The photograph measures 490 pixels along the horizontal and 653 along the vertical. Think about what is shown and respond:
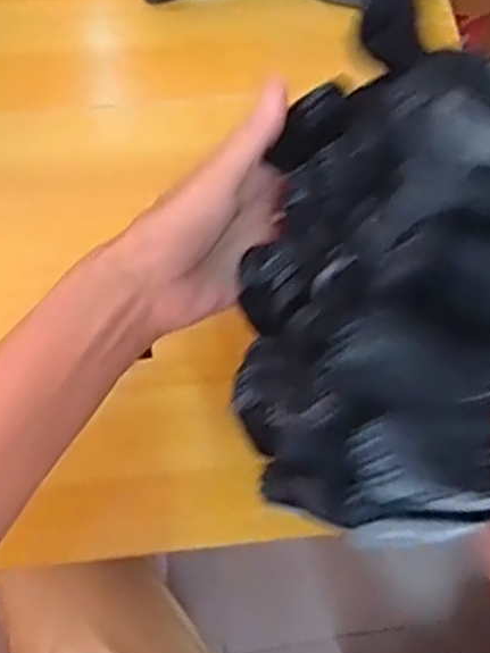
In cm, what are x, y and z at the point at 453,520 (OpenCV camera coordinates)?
(7.0, 6.7, 28.2)

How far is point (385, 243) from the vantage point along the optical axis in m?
0.295

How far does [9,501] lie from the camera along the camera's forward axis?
1.078 ft

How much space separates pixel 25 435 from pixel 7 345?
4.0 cm

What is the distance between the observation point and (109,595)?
518 millimetres

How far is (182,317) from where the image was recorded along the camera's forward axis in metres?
0.372

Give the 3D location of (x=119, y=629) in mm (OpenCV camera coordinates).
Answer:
(-81, 194, 507)

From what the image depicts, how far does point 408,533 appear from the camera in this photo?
0.279 m

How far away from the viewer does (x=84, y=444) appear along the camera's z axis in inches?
19.38

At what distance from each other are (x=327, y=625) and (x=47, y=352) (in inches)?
29.65

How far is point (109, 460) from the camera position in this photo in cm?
49.8

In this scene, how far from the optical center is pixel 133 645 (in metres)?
0.501

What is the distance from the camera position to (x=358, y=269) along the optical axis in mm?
302

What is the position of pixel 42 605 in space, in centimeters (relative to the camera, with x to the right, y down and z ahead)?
(-13.4, 18.4, 51.5)
